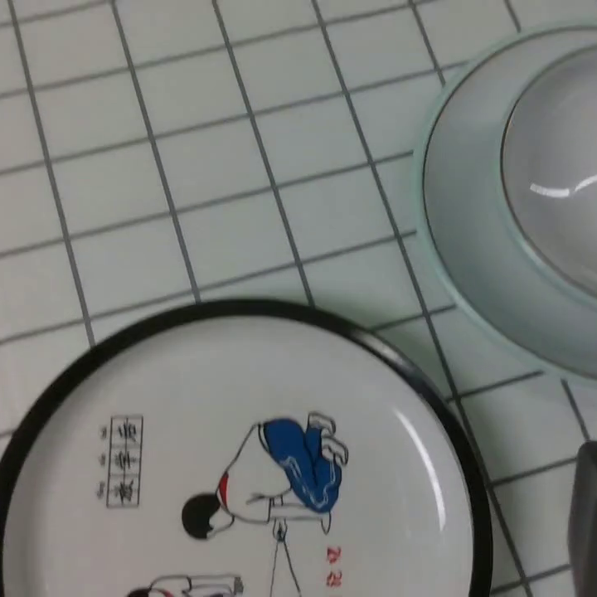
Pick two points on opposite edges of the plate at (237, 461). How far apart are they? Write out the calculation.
Physical size ≈ 17.7 cm
Edges: (7, 448), (470, 448)
Size in pixels = 470 - 7 = 463 px
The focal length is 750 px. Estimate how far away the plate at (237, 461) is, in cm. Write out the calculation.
Distance = focal length · physical size / size in pixels = 750 · 17.7 / 463 = 28.7 cm
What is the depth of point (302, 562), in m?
0.294
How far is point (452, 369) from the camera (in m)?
0.325
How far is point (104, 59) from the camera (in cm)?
35.7
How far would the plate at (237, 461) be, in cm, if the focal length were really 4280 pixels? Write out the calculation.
Distance = focal length · physical size / size in pixels = 4280 · 17.7 / 463 = 163.6 cm
